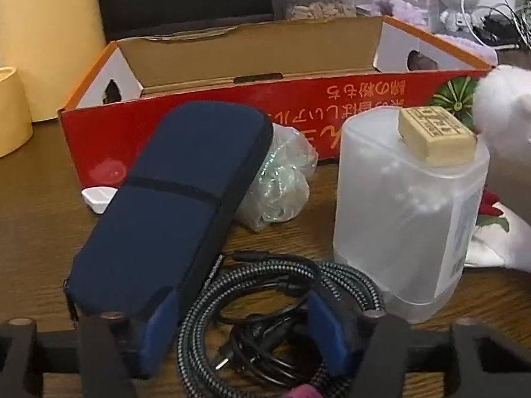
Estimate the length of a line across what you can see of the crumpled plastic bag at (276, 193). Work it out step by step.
Physical size: about 6.1 cm
Edge pixels: (262, 229), (302, 134)
Size in the image = sqrt((302 - 262)^2 + (229 - 134)^2) = 103 px
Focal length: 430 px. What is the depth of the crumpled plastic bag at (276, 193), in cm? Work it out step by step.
Depth = focal length * physical size / size in the image = 430 * 6.1 / 103 = 25.5 cm
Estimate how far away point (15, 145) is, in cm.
39.6
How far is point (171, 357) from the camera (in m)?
0.178
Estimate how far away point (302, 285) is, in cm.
19.4
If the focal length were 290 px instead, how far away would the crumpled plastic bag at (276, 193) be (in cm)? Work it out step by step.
Depth = focal length * physical size / size in the image = 290 * 6.1 / 103 = 17.2 cm
